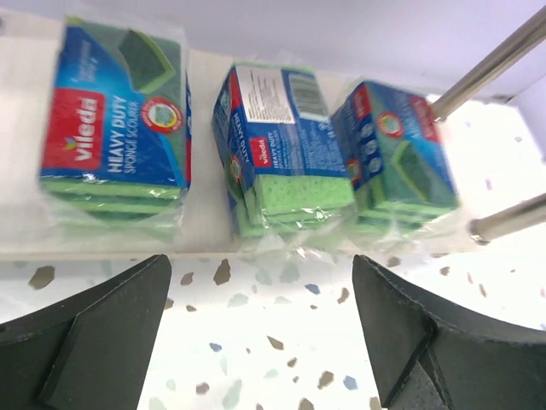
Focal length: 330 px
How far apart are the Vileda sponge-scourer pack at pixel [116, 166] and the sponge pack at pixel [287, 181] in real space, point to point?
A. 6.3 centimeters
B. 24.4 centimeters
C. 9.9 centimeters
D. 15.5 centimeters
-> C.
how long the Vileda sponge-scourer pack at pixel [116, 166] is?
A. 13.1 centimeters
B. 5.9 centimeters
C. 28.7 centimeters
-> A.
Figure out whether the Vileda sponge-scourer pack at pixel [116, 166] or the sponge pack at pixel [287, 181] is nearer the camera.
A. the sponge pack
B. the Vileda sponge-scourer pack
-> B.
